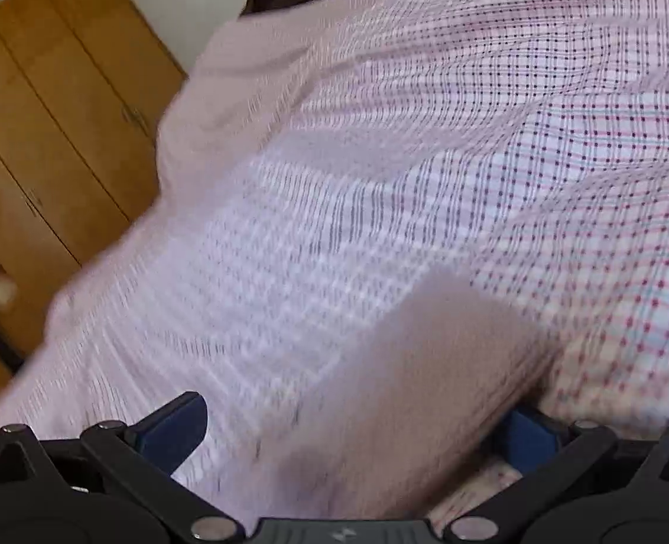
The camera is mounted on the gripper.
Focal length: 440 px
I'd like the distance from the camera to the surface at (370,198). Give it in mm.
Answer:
About 266 millimeters.
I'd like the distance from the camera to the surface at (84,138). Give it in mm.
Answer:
About 2511 millimeters.
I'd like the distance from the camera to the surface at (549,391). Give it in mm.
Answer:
About 131 millimeters.
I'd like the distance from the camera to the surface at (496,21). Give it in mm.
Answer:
About 281 millimeters.
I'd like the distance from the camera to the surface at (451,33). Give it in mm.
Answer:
About 306 millimeters.
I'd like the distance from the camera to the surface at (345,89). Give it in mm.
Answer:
About 369 millimeters.
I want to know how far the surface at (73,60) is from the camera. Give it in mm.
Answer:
I'd estimate 2421 millimeters.
